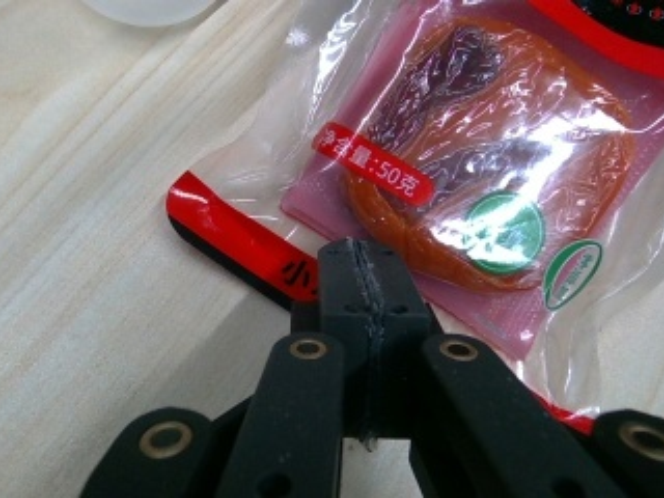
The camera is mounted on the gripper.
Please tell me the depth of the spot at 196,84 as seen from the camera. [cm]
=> 12.7 cm
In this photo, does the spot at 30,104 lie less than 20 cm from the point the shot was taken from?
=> yes
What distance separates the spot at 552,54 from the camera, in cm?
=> 11.5 cm
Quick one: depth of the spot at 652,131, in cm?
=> 11.2 cm
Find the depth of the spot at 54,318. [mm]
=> 104 mm
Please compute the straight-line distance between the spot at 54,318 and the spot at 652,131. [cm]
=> 15.2 cm
